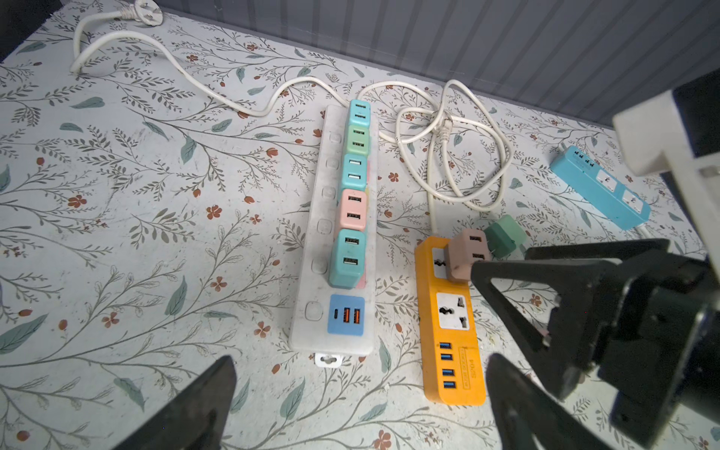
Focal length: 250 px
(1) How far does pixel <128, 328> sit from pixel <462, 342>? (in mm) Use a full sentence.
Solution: The direct distance between pixel <462, 342> and pixel <128, 328> works out to 310 mm.
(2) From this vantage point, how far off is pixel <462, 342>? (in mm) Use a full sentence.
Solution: In this image, the depth of pixel <462, 342> is roughly 254 mm.
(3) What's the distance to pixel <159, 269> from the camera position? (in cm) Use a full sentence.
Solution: Pixel <159, 269> appears at a camera distance of 24.9 cm.
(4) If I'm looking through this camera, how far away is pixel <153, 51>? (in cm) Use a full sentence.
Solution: The estimated depth of pixel <153, 51> from the camera is 37.0 cm.
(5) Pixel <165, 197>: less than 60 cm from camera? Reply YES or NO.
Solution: YES
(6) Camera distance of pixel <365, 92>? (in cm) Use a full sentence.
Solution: The estimated depth of pixel <365, 92> from the camera is 43.7 cm.
